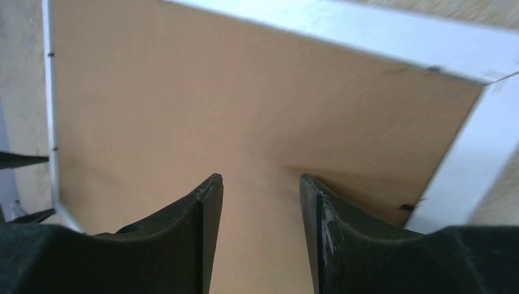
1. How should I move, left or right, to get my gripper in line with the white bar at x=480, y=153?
right
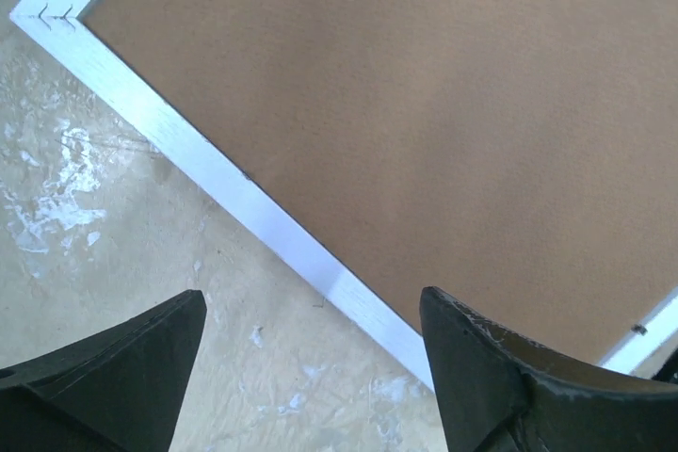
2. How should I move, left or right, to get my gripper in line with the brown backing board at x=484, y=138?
right
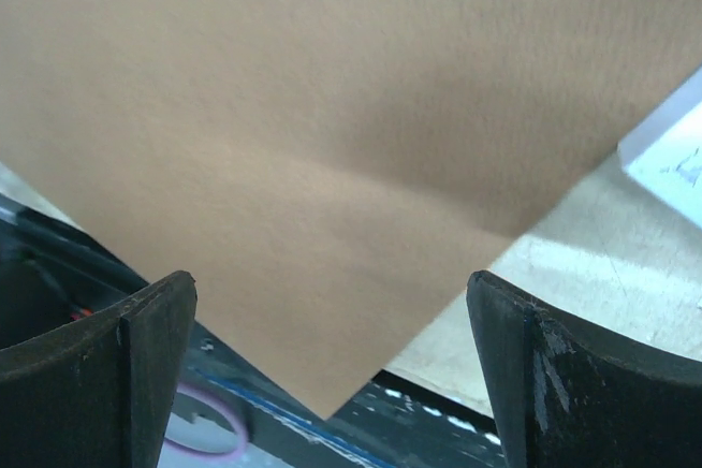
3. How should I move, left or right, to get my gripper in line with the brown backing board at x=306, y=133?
left
